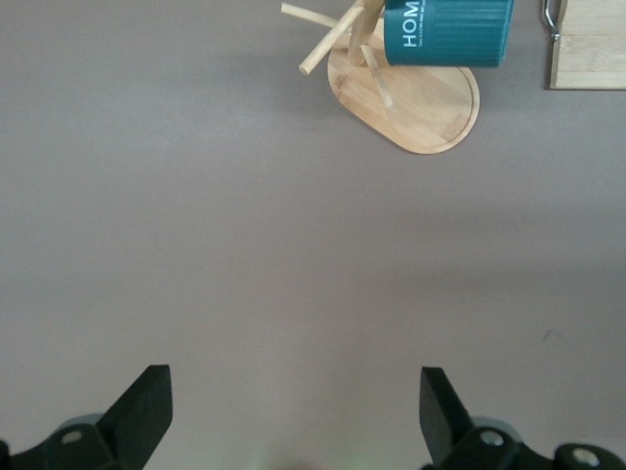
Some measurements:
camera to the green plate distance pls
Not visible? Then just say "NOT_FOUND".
NOT_FOUND
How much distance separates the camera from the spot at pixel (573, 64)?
54.8 centimeters.
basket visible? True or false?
False.
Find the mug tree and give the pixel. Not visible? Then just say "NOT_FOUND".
(416, 103)
